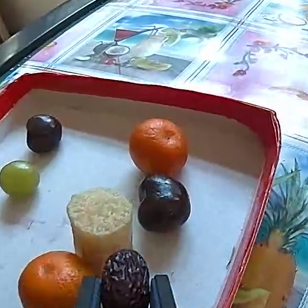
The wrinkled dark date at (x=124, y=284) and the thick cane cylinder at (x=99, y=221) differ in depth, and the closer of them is the wrinkled dark date.
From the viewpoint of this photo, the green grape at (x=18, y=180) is 0.195 m away.
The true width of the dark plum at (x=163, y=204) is 0.025 m.
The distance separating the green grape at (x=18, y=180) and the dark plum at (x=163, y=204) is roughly 0.090 m.
